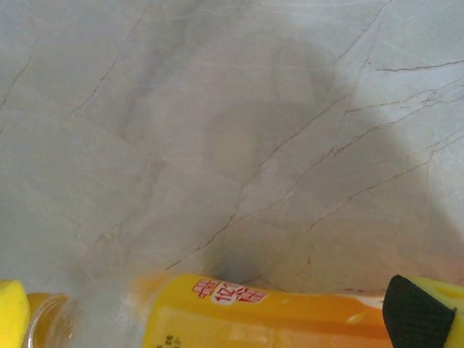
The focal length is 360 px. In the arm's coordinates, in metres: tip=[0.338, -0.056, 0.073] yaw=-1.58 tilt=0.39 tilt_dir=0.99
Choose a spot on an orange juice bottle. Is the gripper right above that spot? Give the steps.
Orange juice bottle: pixel (189, 327)
Spot straight below the gripper: (254, 210)
Gap right in the picture ≈ -0.012 m
Gap up in the picture ≈ -0.026 m
Picture right, in the arm's axes = (cos(yaw), sin(yaw)) = (cos(-1.58), sin(-1.58)) = (-0.009, -1.000)
Picture up, in the arm's axes = (-sin(yaw), cos(yaw)) = (1.000, -0.009)
Move = gap right × picture right + gap up × picture up = -0.012 × (-0.009, -1.000) + (-0.026) × (1.000, -0.009) = (-0.026, 0.012) m
New position = tip + move = (0.338, -0.056) + (-0.026, 0.012) = (0.312, -0.044) m
Length of the move = √((-0.026)² + 0.012²) = 0.029 m
Lined up (within 0.02 m)? 0.029 ≥ 0.02, so no
